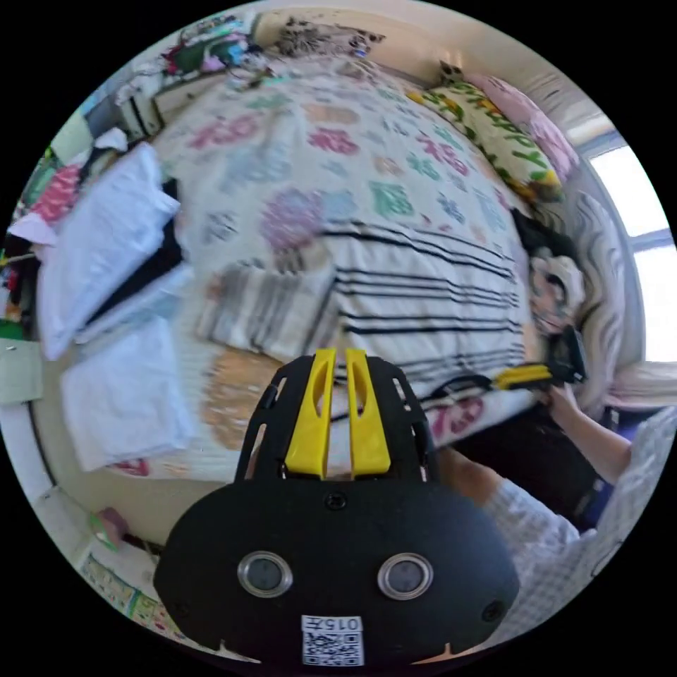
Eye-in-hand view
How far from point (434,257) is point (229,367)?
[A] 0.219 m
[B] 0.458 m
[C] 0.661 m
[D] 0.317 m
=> B
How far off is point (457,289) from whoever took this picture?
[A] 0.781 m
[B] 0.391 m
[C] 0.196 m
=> B
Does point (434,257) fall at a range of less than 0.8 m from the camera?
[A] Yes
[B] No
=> A
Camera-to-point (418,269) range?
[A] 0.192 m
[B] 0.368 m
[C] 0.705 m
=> B
